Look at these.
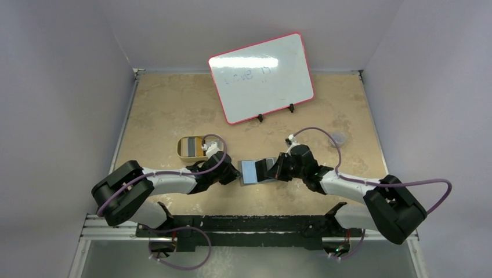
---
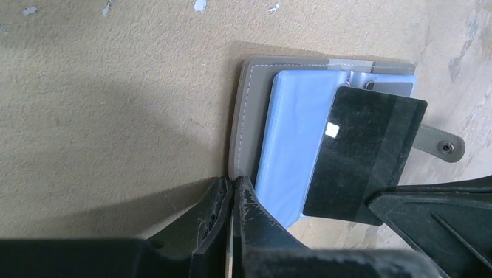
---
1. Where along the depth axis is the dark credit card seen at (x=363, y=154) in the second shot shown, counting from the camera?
approximately 18.5cm
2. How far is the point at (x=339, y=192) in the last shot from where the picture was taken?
approximately 19.3cm
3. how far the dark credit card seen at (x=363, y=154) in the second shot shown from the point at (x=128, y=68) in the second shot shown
approximately 13.7cm
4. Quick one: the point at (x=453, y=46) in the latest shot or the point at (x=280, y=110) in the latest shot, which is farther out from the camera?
the point at (x=453, y=46) in the latest shot
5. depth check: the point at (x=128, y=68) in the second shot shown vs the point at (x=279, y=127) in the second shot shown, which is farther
the point at (x=279, y=127) in the second shot shown
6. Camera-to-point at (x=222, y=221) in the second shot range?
approximately 9.4cm
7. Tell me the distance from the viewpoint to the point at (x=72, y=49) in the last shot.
approximately 9.5cm
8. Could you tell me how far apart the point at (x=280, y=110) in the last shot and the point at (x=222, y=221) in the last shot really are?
approximately 6.6cm
